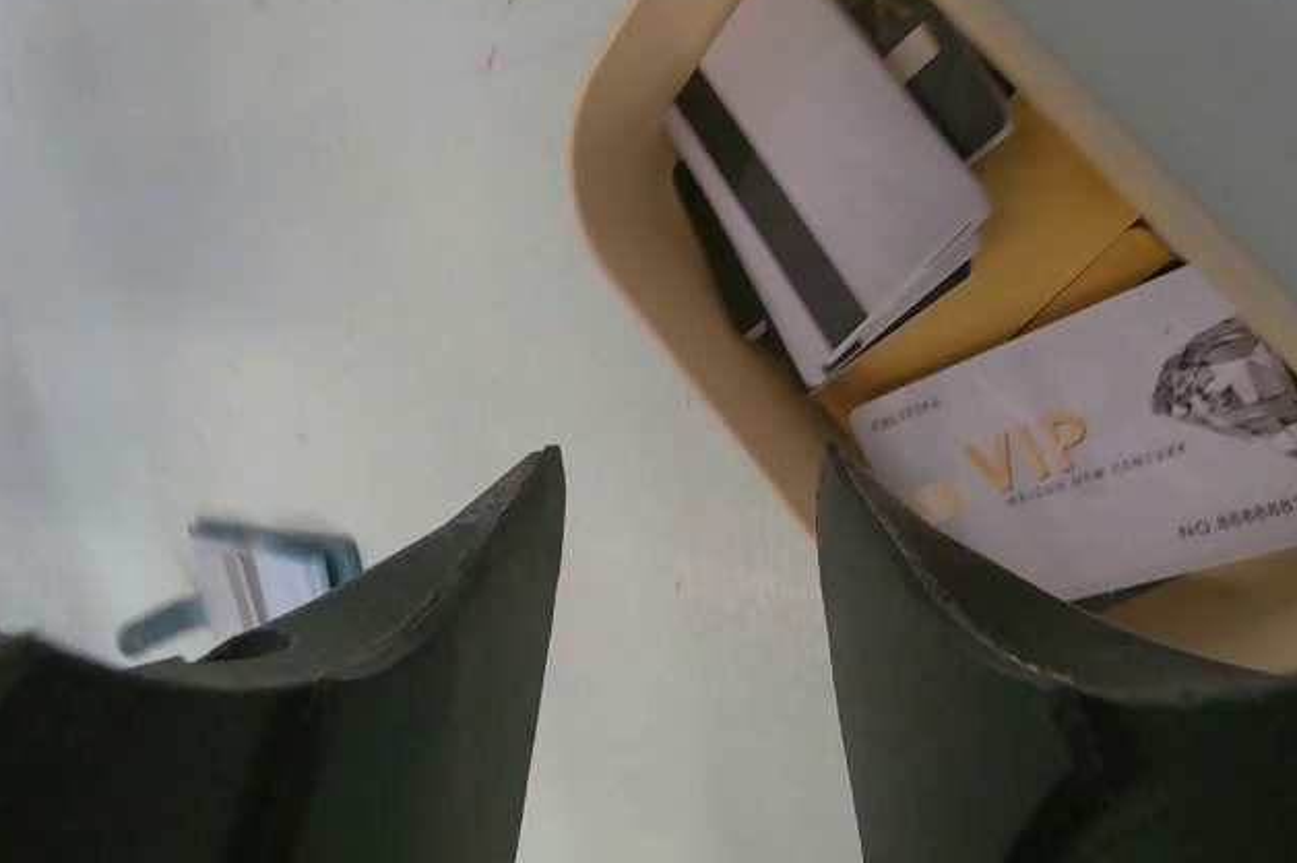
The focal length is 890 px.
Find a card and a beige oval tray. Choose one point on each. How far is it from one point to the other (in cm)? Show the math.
Card: pixel (1112, 455), depth ≈ 18.0 cm
Beige oval tray: pixel (1271, 614), depth ≈ 17.3 cm
Offset in the image plane ≈ 4.1 cm
Depth offset = 18.0 - 17.3 = 0.7 cm
Distance = √(offset in the image plane² + depth offset²) = √(4.1² + 0.7²) = 4.2 cm
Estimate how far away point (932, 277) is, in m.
0.19
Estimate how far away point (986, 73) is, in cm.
17.9
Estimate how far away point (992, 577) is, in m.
0.09
